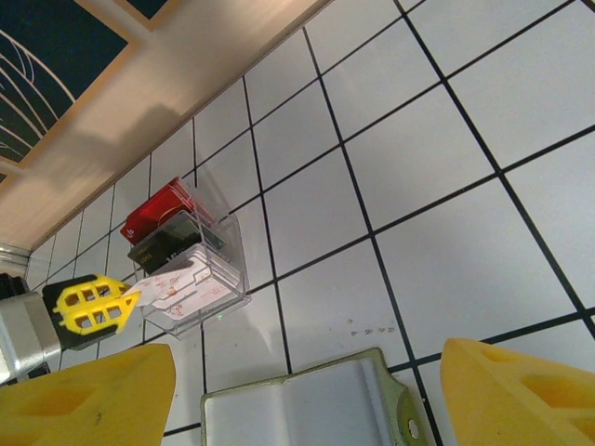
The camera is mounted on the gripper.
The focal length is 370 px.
### How much distance separates the camera from the surface at (160,342)?
approximately 0.405 metres

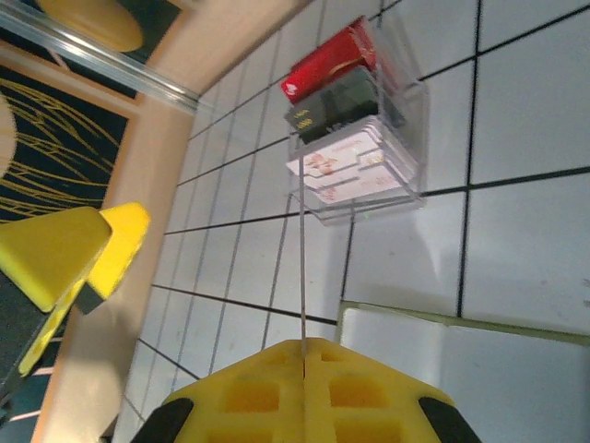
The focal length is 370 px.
### How much distance separates the camera from the surface at (188,274)?
approximately 0.563 metres

